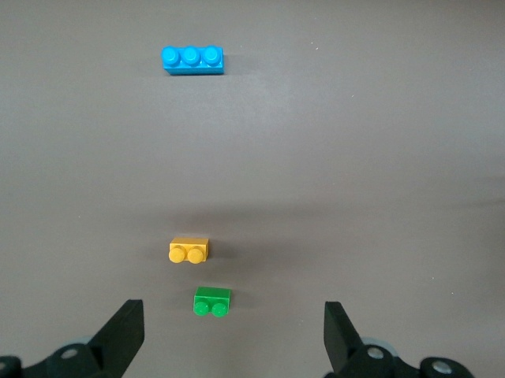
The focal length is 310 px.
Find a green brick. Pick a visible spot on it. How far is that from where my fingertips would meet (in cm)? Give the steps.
Where the fingertips would meet: at (235, 307), depth ≈ 16.4 cm
Green brick: at (213, 301), depth ≈ 53.8 cm
Forward = object depth - fingertip depth = 53.8 - 16.4 = 37.4 cm
Right of the fingertips ≈ -6.3 cm
Down from the fingertips ≈ 13.0 cm
Straight-line distance = sqrt(forward^2 + right^2 + down^2) = sqrt(37.4^2 + (-6.3)^2 + 13.0^2) = 40.1 cm
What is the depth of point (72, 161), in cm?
53.6
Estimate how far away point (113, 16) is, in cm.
50.2
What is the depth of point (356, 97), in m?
0.54
